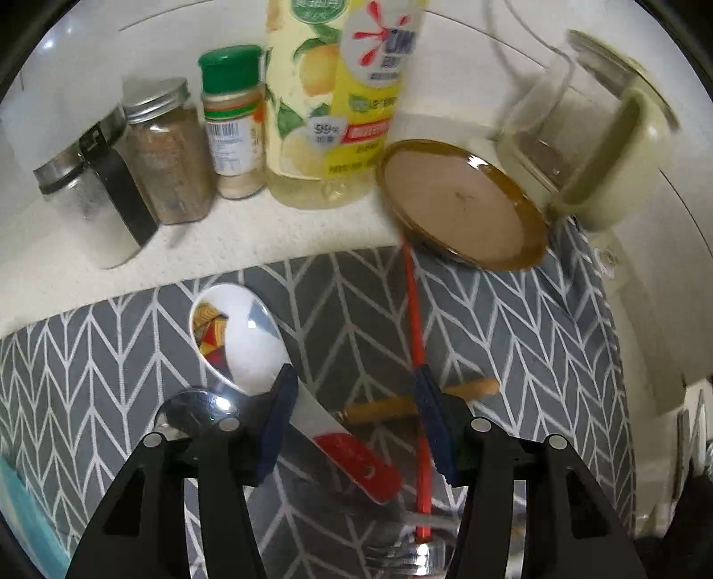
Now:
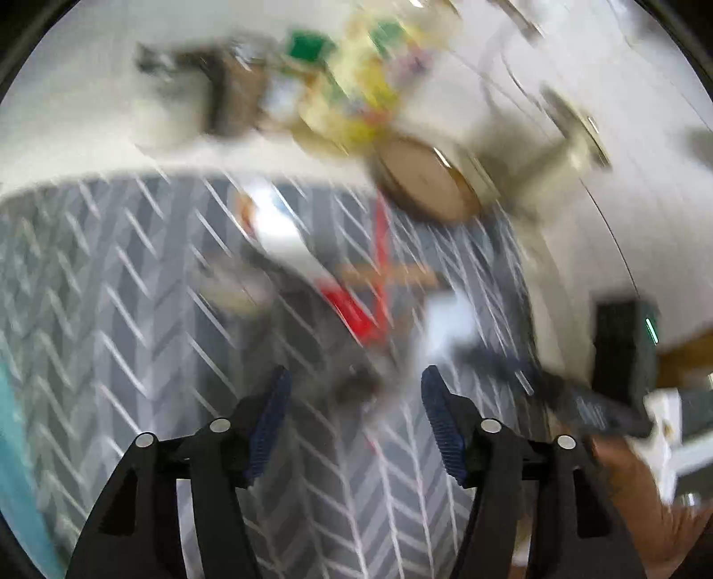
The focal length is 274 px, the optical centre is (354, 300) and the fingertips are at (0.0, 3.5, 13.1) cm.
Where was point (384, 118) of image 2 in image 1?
[372, 126]
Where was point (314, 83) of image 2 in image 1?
[264, 114]
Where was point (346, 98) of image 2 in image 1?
[303, 120]
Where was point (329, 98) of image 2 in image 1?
[281, 128]
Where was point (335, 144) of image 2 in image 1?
[320, 187]
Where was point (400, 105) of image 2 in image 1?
[391, 102]
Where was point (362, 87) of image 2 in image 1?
[319, 94]
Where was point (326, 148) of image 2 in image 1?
[310, 195]
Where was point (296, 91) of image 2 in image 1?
[246, 133]
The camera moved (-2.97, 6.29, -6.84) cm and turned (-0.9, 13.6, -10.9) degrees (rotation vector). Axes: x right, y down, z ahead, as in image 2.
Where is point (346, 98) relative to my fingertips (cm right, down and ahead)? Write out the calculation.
In image 1: (303, 120)
Lens distortion: noticeable, but triangulation still works here
With the camera's turn undone = (303, 120) rotated by (0.9, -13.6, 10.9) degrees = (270, 89)
Parallax in x = 270 - 346 = -76 px
Pixels from centre = 270 - 354 = -84 px
Depth = (focal length × move right - pixels from centre × move ahead) / parallax = (274 × (-2.97) - (-84) × (-6.84)) / (-76) = (-813.78 - 574.56) / (-76) = -1388.34 / (-76) = 18.3 cm
Right of the camera ≈ -0.7 cm
Down from the camera ≈ -16.9 cm
From the fingertips = (right, down, depth) - fingertips = (-0.7, -16.9, 18.3) - (0.0, 3.5, 13.1) = (-0.7, -20.4, 5.2) cm
Is that point where the fingertips would close? no
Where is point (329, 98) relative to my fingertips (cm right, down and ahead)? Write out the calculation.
In image 1: (281, 128)
Lens distortion: noticeable, but triangulation still works here
With the camera's turn undone = (281, 128) rotated by (0.9, -13.6, 10.9) degrees = (244, 89)
Parallax in x = 244 - 329 = -85 px
Pixels from centre = 244 - 354 = -110 px
Depth = (focal length × move right - pixels from centre × move ahead) / parallax = (274 × (-2.97) - (-110) × (-6.84)) / (-85) = (-813.78 - 752.4) / (-85) = -1566.18 / (-85) = 18.4 cm
Right of the camera ≈ -2.2 cm
Down from the camera ≈ -17.0 cm
From the fingertips = (right, down, depth) - fingertips = (-2.2, -17.0, 18.4) - (0.0, 3.5, 13.1) = (-2.2, -20.5, 5.3) cm
Is that point where the fingertips would close? no
